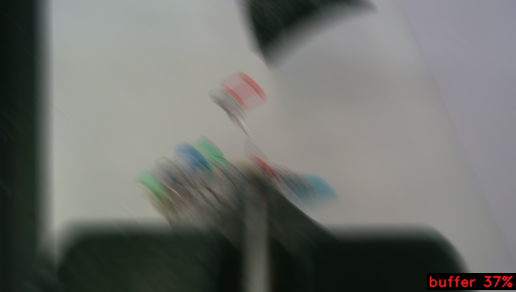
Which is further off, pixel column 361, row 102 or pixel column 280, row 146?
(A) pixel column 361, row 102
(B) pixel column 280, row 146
(A)
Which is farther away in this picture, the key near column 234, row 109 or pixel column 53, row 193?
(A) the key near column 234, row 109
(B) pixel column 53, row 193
(A)
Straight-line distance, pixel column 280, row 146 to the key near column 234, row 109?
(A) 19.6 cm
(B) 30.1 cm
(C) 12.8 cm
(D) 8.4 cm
(D)
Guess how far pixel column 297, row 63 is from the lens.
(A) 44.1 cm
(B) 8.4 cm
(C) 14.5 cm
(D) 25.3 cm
(A)
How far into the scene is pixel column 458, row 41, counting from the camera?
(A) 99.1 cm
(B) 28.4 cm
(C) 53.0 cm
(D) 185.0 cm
(C)
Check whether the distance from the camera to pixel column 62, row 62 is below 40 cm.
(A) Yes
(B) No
(A)
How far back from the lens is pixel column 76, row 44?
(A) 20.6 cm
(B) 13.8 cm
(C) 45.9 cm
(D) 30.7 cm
(D)
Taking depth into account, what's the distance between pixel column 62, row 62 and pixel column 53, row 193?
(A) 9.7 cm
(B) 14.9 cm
(B)
